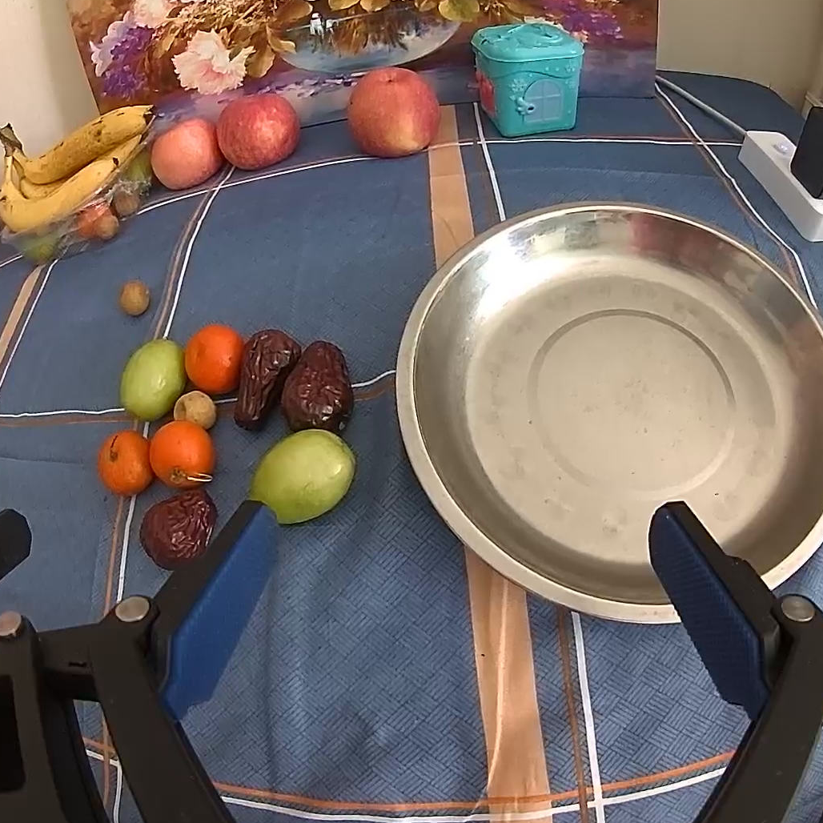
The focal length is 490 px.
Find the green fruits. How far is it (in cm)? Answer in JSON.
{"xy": [304, 477], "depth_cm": 20.0}
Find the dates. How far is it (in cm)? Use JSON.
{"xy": [178, 527], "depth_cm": 19.7}
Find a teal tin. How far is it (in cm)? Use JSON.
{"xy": [527, 78], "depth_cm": 33.2}
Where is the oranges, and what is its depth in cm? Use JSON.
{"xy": [181, 453], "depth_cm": 21.5}
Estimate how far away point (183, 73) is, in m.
0.36
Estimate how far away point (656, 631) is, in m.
0.18
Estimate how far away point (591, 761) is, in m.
0.15
